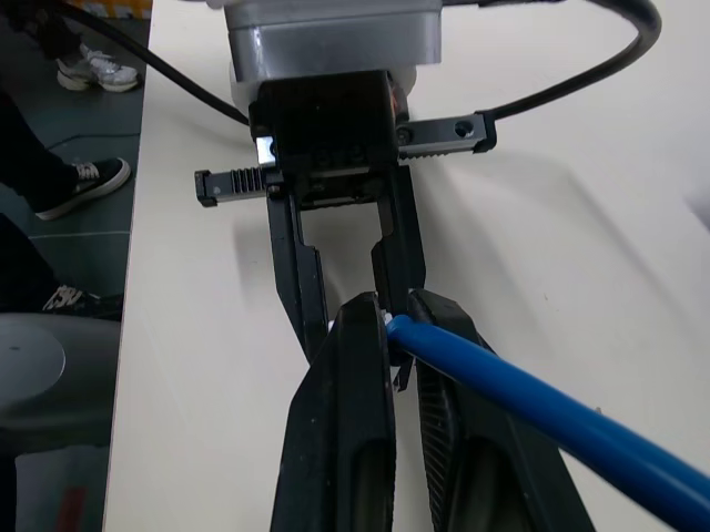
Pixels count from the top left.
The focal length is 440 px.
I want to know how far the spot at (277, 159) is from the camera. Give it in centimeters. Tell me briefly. 13.1 centimetres from the camera.
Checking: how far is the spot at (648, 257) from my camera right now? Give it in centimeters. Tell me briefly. Estimated at 19.3 centimetres.
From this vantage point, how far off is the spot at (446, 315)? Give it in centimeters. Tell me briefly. 8.1 centimetres.
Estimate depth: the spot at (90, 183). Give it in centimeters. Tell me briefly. Roughly 106.0 centimetres.
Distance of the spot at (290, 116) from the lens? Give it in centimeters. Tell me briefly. Approximately 13.0 centimetres.
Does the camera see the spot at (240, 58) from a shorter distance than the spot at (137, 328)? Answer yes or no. yes
